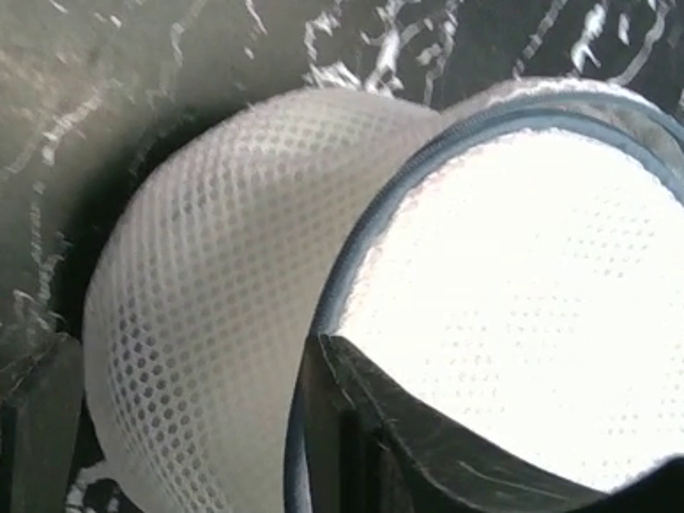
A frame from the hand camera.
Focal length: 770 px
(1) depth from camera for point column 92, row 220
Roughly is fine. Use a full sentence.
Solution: The camera sees point column 92, row 220 at a depth of 24cm.
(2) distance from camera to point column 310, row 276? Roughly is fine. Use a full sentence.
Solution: The photo places point column 310, row 276 at a depth of 19cm.
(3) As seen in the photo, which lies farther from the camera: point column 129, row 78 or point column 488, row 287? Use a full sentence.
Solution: Ranking point column 129, row 78 and point column 488, row 287 by depth, the farther comes out as point column 129, row 78.
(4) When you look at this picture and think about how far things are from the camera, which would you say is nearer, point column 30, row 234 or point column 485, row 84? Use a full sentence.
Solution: In this photo, of point column 30, row 234 and point column 485, row 84, the one closer to the camera is point column 30, row 234.
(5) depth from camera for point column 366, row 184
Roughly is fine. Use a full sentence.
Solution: The depth at point column 366, row 184 is 20cm.
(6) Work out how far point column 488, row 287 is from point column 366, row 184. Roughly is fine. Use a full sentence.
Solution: The actual distance between point column 488, row 287 and point column 366, row 184 is close to 4cm.
